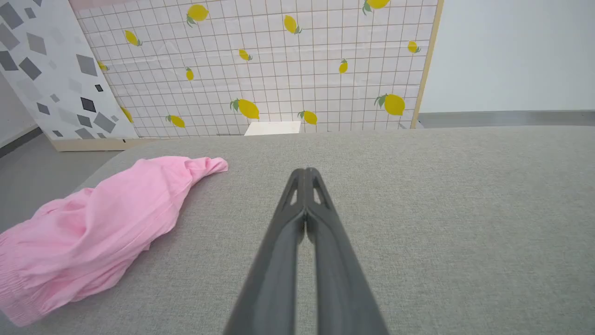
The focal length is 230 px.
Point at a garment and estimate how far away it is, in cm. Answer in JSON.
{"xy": [69, 251], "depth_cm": 16.2}
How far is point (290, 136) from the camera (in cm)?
42.0
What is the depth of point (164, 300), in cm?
20.3
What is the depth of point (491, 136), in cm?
37.8
